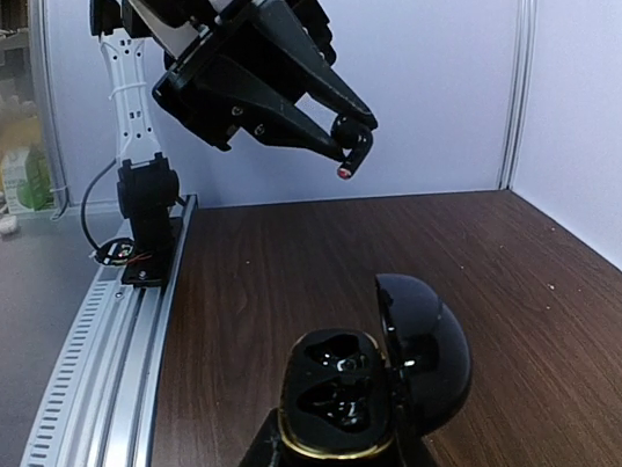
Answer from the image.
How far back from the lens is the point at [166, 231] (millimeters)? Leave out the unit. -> 568
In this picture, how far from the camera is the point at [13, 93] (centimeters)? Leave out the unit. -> 74.5
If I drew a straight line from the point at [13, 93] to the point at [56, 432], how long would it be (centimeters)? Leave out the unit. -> 86.5
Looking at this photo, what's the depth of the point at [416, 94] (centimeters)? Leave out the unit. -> 75.1
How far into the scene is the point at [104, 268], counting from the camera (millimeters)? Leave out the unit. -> 536
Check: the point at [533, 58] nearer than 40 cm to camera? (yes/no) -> No.
